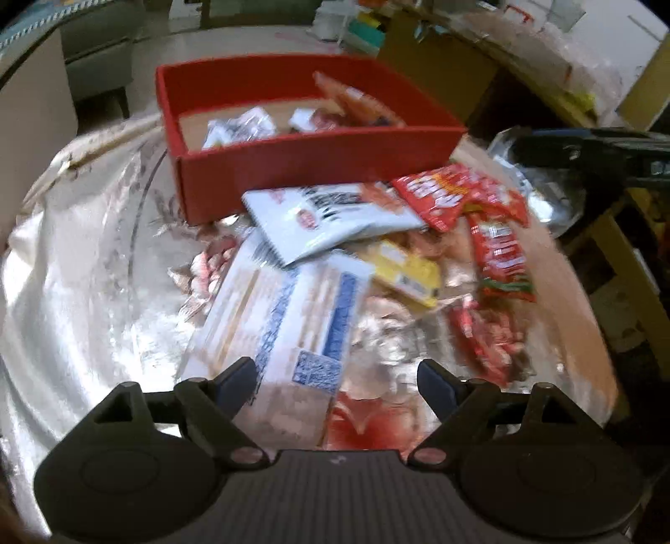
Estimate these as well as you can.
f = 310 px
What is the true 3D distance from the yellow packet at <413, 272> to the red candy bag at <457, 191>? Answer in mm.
~120 mm
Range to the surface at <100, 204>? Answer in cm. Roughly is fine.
~20 cm
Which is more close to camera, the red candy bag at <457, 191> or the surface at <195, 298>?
The surface at <195, 298>
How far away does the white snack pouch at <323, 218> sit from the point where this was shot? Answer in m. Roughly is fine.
~0.21 m
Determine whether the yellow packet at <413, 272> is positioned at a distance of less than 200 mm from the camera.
No
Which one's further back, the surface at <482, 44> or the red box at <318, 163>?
The surface at <482, 44>
